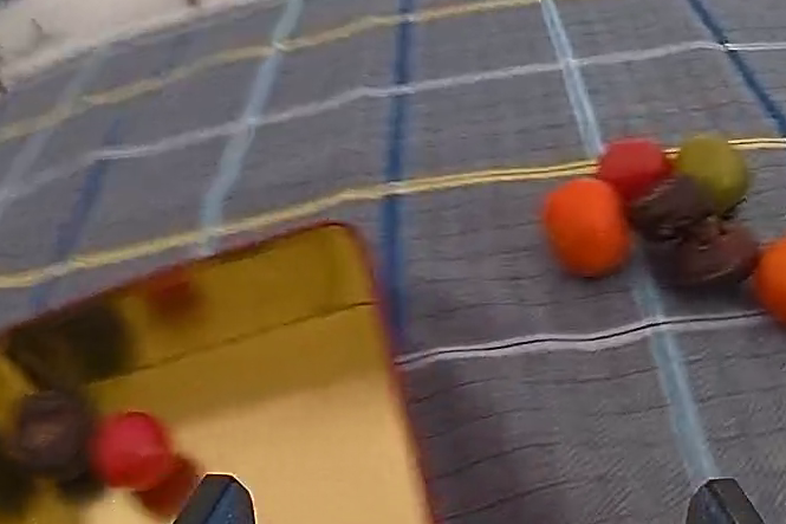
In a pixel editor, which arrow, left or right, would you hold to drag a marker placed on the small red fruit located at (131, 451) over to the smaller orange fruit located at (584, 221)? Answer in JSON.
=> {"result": "right"}
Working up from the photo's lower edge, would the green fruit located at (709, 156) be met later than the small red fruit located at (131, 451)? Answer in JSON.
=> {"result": "yes"}
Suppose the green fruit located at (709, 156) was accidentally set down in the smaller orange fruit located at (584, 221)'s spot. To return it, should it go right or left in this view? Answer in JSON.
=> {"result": "right"}
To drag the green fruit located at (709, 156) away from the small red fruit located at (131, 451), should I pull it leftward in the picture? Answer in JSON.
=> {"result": "no"}
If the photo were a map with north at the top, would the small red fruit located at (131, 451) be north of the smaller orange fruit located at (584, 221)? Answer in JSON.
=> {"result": "no"}
